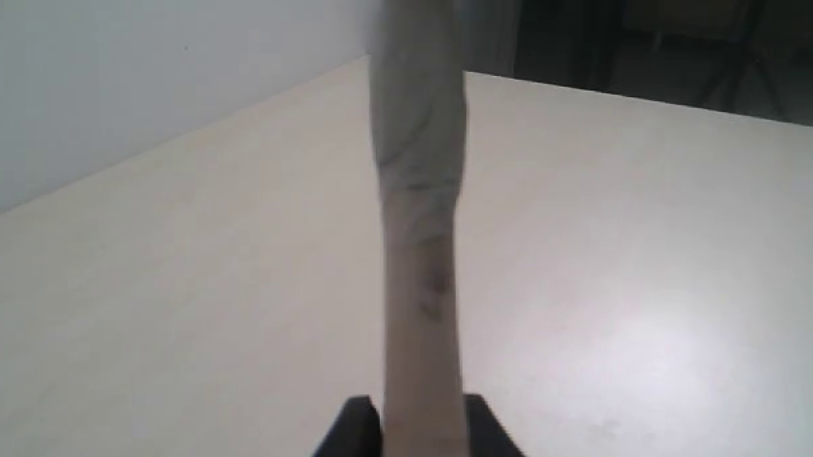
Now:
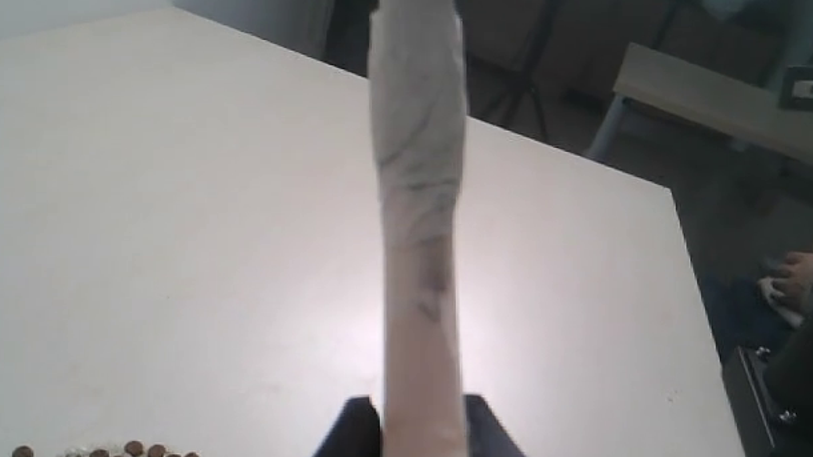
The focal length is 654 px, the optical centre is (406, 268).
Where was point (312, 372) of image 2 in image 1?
[533, 415]
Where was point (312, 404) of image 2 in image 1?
[537, 452]
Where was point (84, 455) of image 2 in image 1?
out of view
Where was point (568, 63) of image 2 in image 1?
[797, 23]
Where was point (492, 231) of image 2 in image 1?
[728, 235]
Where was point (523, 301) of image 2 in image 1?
[779, 317]
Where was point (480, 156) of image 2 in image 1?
[703, 149]
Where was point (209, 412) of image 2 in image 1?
out of view
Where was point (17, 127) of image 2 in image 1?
[245, 191]
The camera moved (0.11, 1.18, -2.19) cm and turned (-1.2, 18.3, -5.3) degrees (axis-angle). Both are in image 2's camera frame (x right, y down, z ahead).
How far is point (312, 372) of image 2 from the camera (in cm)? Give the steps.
Match in image 1: (533, 415)
Lens distortion: small
Without the rotation = (533, 415) rotated by (1.2, -18.3, 5.3) degrees = (309, 401)
Shift in y = 401 - 372 = 29 px
Pixels from centre = 401 - 268 = 133 px
Depth = (focal length * move down - pixels from centre * move ahead) / shift = (654 * 1.18 - 133 * (-2.19)) / 29 = (771.72 - (-291.27)) / 29 = 1062.99 / 29 = 36.7 cm
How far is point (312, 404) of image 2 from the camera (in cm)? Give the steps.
Match in image 1: (537, 452)
Lens distortion: small
Without the rotation = (537, 452) rotated by (1.2, -18.3, 5.3) degrees = (309, 437)
Shift in y = 437 - 404 = 33 px
Pixels from centre = 437 - 268 = 169 px
Depth = (focal length * move down - pixels from centre * move ahead) / shift = (654 * 1.18 - 169 * (-2.19)) / 33 = (771.72 - (-370.11)) / 33 = 1141.83 / 33 = 34.6 cm
